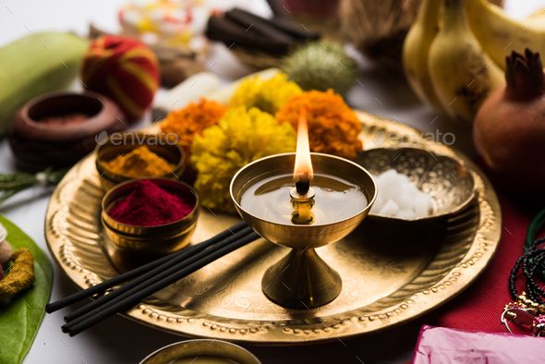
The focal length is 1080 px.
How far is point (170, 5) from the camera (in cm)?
91.3
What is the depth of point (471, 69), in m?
0.716
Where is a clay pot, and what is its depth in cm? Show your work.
Position in the image: (61, 128)
Endpoints: (11, 147), (117, 107)
Span in the image = √((117 - 11)² + (147 - 107)²) = 113 px
Physical span ≈ 7.6 cm
Distance = focal length · physical span / span in the image = 1080 · 7.6 / 113 = 72.6 cm
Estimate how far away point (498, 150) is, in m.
0.648
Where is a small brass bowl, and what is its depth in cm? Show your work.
Position in the image: (425, 177)
Endpoints: (360, 153), (473, 198)
Span in the image = √((473 - 360)² + (198 - 153)²) = 122 px
Physical span ≈ 7.3 cm
Distance = focal length · physical span / span in the image = 1080 · 7.3 / 122 = 64.6 cm
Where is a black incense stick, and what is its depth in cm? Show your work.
Position in the image: (139, 270)
Endpoints: (45, 310), (247, 225)
Span in the image = √((247 - 45)² + (310 - 225)²) = 219 px
Physical span ≈ 11.1 cm
Distance = focal length · physical span / span in the image = 1080 · 11.1 / 219 = 54.7 cm
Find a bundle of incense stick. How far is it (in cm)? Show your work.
Position in the image: (149, 280)
Endpoints: (62, 326), (252, 230)
Span in the image = √((252 - 62)² + (326 - 230)²) = 213 px
Physical span ≈ 11.0 cm
Distance = focal length · physical span / span in the image = 1080 · 11.0 / 213 = 55.8 cm
